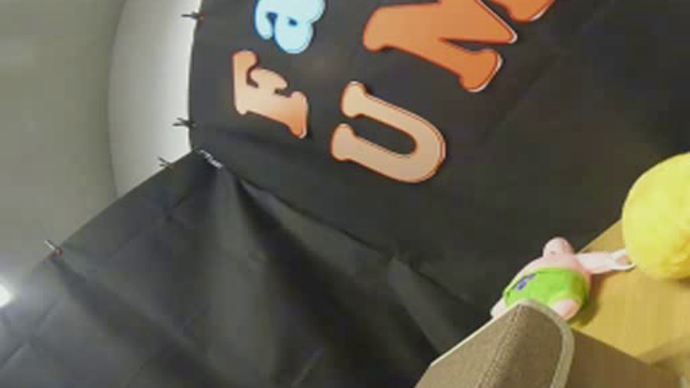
Of pixel (313, 27) and pixel (449, 302), is the latter farther from the camera? Answer yes or no.
yes
How far away from the viewer does pixel (322, 6) sit? No need to be exact.
around 887 mm
Based on this photo, what's the distance between pixel (619, 217) and pixel (313, 27)? No need to be exact.
around 819 mm
